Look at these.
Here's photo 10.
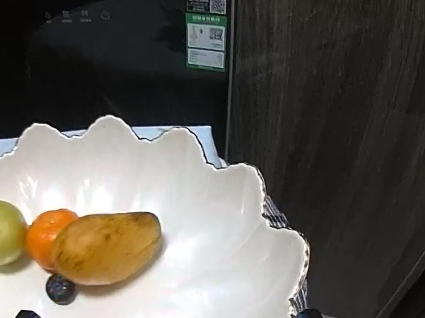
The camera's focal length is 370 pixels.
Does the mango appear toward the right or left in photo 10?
left
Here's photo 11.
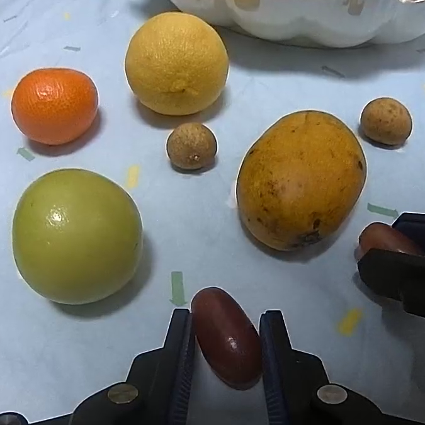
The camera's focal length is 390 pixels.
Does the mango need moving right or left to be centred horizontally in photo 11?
left
